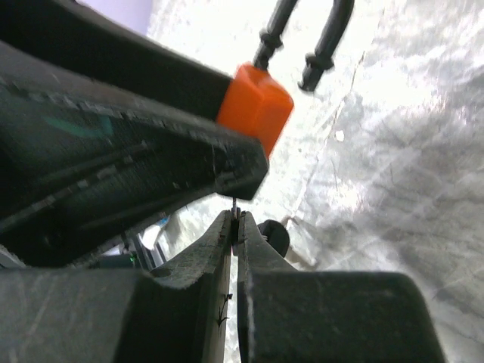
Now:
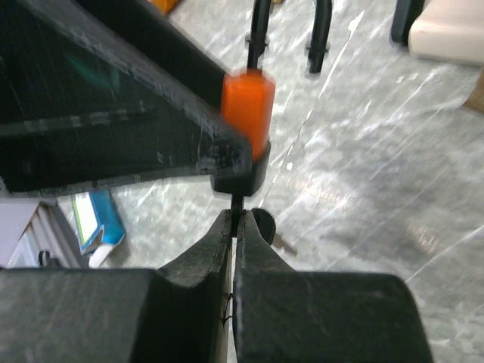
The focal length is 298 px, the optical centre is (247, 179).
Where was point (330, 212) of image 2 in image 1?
[405, 219]
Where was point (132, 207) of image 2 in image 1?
hidden
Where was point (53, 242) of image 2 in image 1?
hidden
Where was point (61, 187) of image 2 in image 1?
moved
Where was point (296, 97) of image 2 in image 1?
hidden
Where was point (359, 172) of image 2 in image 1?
[461, 152]
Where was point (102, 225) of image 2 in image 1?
hidden
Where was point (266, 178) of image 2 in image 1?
[308, 153]
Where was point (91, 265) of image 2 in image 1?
[145, 244]
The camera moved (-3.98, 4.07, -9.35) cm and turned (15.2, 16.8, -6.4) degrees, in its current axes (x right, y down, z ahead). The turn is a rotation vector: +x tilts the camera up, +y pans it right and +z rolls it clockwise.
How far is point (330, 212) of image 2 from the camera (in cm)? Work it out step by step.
Same point in image 1: (405, 219)
Lens distortion: small
Corrected for the turn = (405, 219) rotated by (-15.2, -16.8, 6.4) degrees = (304, 309)
Shift in y = 309 − 212 = 97 px
Pixels from centre = 309 − 179 = 130 px
Depth = (focal length × move down − pixels from centre × move ahead) ÷ shift = (298 × 4.07 − 130 × (-9.35)) ÷ 97 = (1212.86 − (-1215.5)) ÷ 97 = 2428.36 ÷ 97 = 25.0 cm
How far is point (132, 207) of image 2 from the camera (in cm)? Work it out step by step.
Same point in image 1: hidden, so can't triangulate
Depth by eye ≈ 43.4 cm
